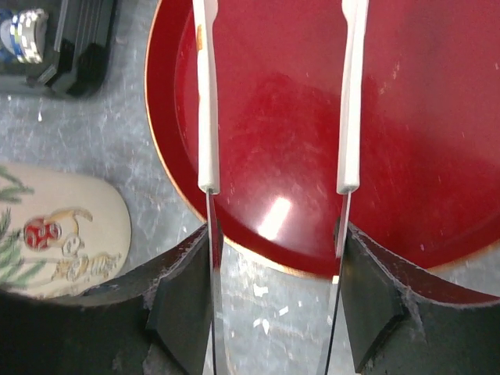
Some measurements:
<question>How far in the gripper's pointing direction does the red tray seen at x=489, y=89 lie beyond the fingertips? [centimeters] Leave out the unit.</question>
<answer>10.0</answer>
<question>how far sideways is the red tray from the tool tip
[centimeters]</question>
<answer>right: 13.2</answer>
